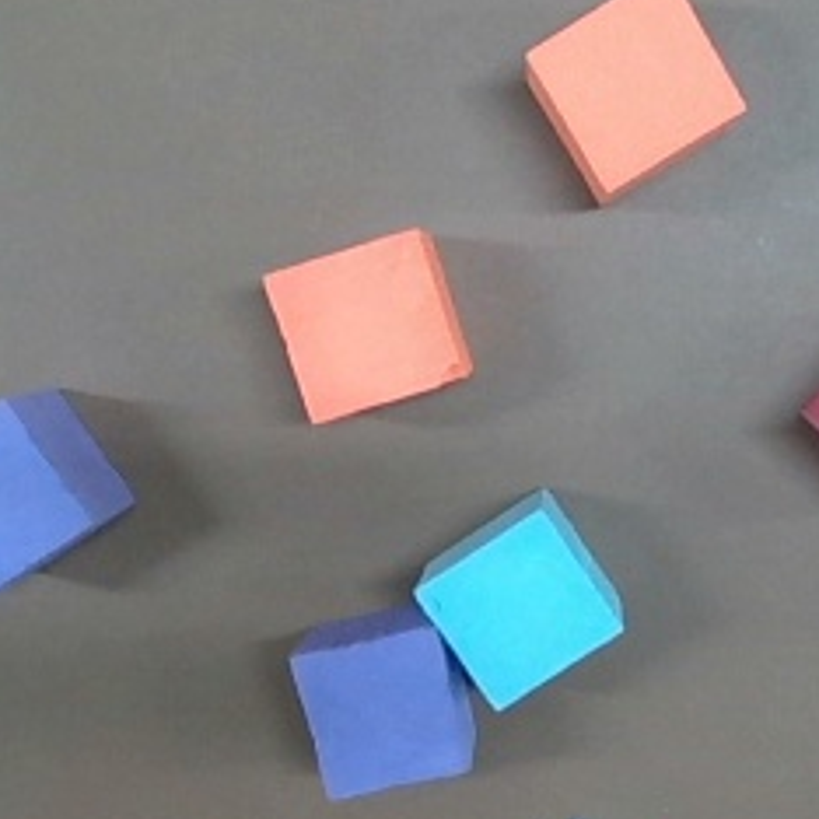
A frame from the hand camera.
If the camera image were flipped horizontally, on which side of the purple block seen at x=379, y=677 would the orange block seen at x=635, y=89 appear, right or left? Left.
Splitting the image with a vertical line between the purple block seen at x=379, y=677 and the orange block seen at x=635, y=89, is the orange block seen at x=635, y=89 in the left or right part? Right.
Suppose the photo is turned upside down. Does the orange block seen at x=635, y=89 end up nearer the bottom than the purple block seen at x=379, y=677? Yes.
